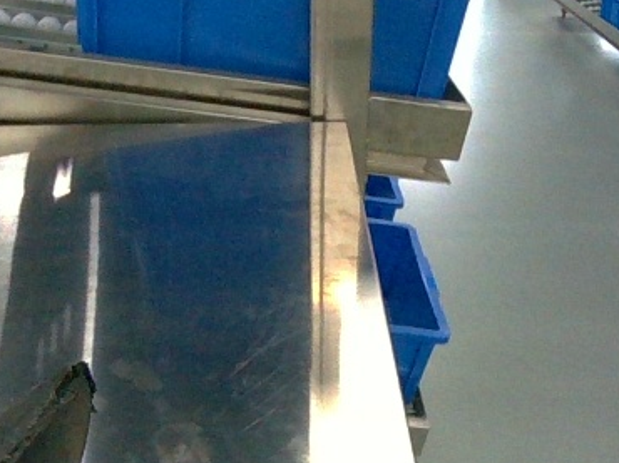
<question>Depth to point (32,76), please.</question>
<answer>It's 0.767 meters away.</answer>
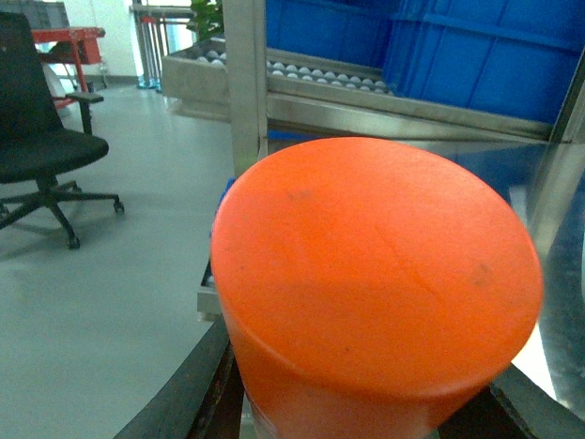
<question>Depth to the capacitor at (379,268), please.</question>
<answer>It's 0.064 meters away.</answer>
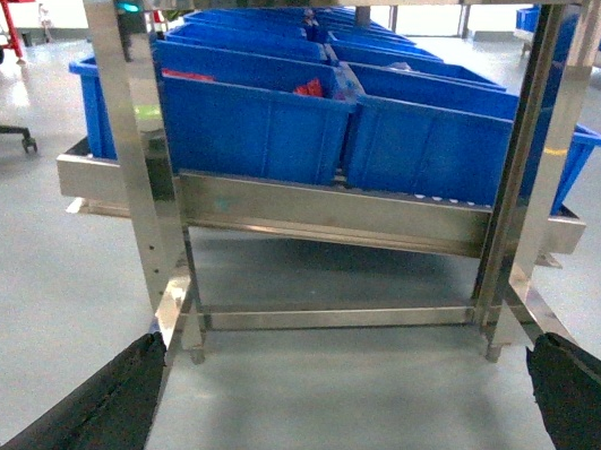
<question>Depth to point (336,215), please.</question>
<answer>It's 0.839 meters away.</answer>
